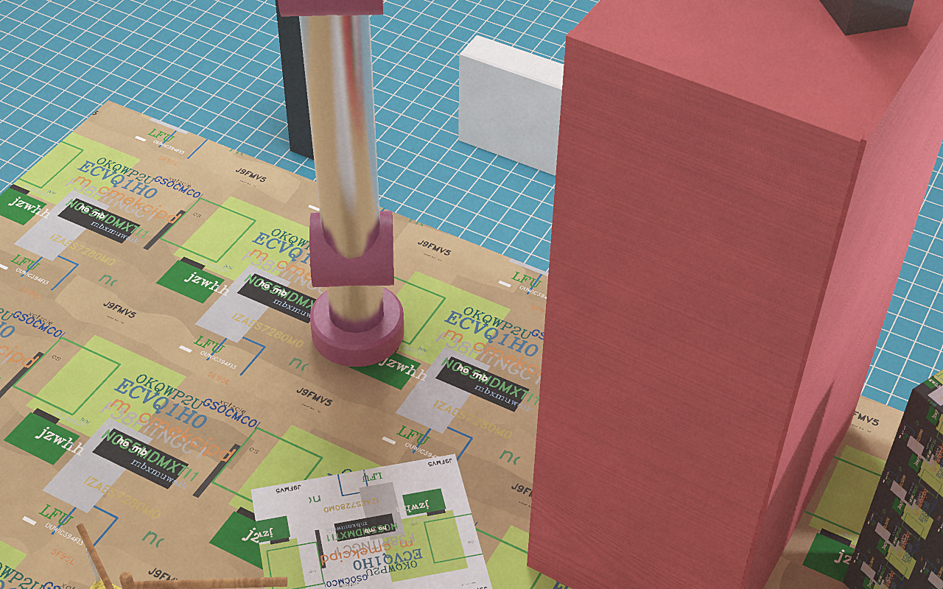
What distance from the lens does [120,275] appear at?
5.509 feet

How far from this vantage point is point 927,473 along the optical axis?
123.2cm

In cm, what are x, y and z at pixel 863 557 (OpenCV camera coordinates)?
(36.4, 24.4, 136.3)

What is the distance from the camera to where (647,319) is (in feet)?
3.61

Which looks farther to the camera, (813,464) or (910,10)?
(813,464)

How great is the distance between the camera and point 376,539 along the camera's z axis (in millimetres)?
1438

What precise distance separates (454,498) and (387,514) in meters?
0.07

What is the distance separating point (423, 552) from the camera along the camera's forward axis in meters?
1.43

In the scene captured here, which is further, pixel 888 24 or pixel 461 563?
pixel 461 563

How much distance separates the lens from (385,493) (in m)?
1.48

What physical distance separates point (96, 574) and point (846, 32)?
69.6 cm

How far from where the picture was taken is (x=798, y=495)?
135.5cm

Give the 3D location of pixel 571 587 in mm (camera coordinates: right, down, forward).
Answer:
(95, 280, 1402)

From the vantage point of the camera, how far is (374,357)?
1580 millimetres

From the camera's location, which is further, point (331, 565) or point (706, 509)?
point (331, 565)

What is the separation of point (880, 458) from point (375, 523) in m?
0.52

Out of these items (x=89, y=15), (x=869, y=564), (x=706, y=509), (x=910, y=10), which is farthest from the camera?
(x=89, y=15)

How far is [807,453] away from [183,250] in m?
0.78

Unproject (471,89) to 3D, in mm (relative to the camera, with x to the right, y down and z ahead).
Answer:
(-1, -440, 3154)

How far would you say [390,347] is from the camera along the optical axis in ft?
5.20

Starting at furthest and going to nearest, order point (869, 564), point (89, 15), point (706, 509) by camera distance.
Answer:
point (89, 15), point (869, 564), point (706, 509)

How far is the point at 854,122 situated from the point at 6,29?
300.9cm

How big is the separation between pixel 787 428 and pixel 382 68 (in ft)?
8.14
